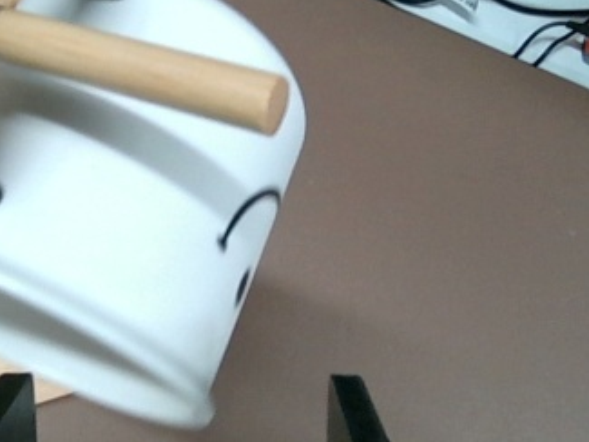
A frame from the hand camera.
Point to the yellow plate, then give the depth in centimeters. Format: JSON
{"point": null, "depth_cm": null}

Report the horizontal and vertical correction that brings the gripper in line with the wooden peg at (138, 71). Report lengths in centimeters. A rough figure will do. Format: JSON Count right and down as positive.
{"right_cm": 0, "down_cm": -8}

